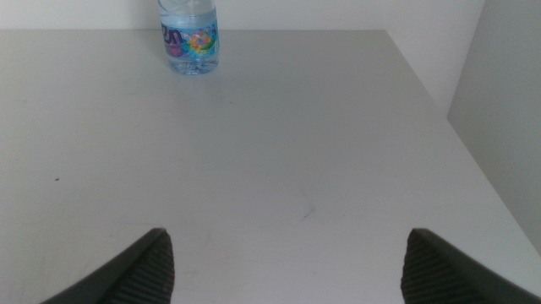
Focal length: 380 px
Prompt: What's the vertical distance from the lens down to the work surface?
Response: The camera is at 22 cm.

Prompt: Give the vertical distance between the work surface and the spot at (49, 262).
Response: It's 0 cm up.

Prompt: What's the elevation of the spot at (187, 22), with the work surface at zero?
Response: It's 7 cm up.

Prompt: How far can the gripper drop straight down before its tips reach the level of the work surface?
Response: The drop is 12 cm.

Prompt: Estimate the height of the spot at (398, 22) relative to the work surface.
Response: It's 2 cm up.

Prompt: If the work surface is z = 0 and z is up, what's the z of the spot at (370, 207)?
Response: Its height is 0 cm.

